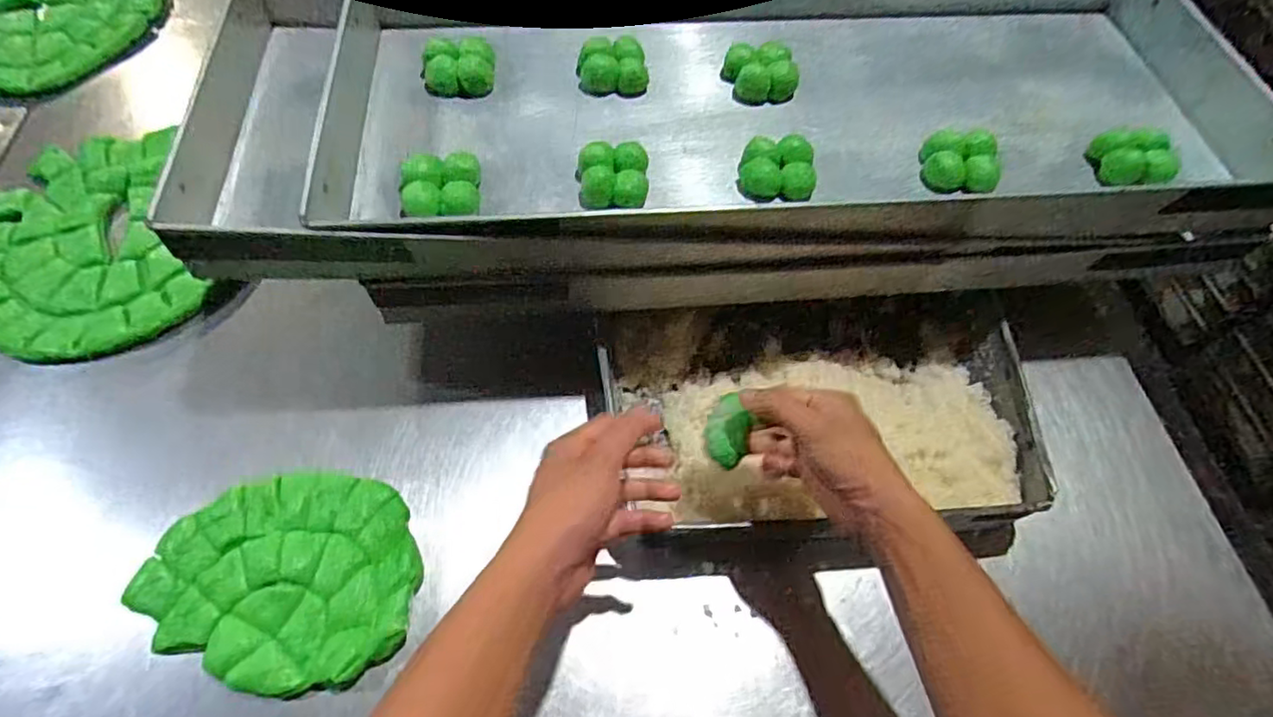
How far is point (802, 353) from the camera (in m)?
0.548
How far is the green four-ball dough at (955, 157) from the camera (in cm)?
58.5
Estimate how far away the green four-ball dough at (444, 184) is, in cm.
54.4
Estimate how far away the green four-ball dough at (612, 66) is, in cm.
63.5
